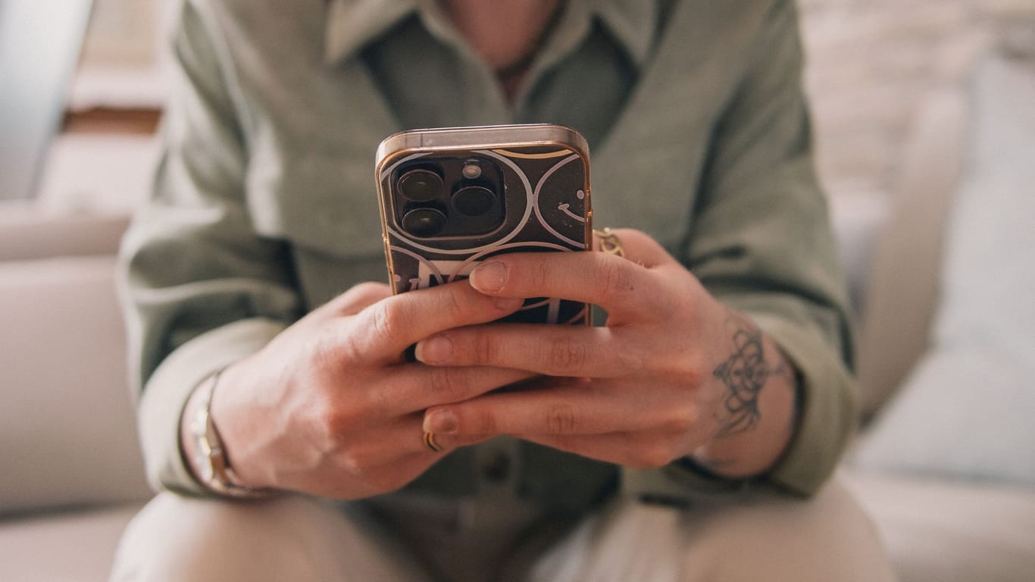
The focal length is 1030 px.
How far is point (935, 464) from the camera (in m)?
0.66
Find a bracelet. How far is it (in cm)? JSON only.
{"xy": [217, 452], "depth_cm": 44.1}
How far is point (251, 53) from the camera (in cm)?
53.4
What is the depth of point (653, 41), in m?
0.56
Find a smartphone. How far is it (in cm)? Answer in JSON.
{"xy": [483, 205], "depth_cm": 35.5}
